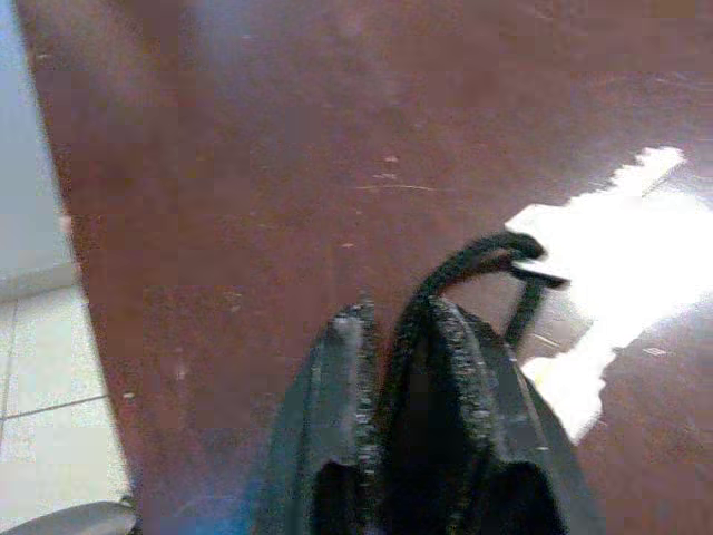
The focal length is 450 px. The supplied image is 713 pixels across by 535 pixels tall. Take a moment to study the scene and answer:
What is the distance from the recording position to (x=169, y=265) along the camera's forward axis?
0.131 metres

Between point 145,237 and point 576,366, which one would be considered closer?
point 576,366

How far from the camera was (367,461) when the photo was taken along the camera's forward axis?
0.066 m

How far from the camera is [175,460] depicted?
105 mm

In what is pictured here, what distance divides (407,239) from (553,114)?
6.4cm

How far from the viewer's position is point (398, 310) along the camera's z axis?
0.111 m

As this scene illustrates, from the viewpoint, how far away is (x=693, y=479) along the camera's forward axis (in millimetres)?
93

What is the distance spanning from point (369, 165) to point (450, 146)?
0.085 ft

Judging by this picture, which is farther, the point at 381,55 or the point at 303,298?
the point at 381,55

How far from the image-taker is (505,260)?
0.387ft

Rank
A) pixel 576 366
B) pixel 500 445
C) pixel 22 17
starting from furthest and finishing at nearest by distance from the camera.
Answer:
pixel 22 17 → pixel 576 366 → pixel 500 445

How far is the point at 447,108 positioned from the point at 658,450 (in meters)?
0.110

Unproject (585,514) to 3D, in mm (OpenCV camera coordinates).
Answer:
(31, 34, 60)

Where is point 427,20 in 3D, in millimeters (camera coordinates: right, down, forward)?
(27, -91, 170)

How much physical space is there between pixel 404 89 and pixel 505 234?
6.7cm

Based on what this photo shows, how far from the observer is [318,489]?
0.064m

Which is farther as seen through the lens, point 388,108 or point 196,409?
point 388,108

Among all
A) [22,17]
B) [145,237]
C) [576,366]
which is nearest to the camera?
[576,366]

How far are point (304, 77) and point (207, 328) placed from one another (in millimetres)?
98

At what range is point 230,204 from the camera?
0.140 m

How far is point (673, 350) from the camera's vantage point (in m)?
0.104

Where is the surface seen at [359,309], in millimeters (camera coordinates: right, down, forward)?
(1, 10, 99)

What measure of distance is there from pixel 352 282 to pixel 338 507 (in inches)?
2.57
